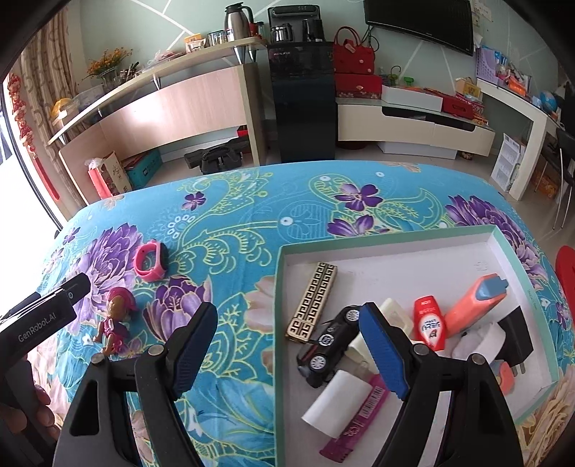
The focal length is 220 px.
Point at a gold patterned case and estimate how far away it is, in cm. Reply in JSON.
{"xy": [313, 302], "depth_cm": 18.5}
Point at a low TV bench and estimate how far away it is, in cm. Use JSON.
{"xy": [413, 126], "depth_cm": 101.9}
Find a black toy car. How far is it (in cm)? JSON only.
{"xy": [329, 345], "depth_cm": 14.3}
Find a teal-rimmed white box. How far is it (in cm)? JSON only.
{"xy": [388, 237], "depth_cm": 21.0}
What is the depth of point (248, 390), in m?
0.152
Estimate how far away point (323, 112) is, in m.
1.001
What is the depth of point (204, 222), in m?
0.288
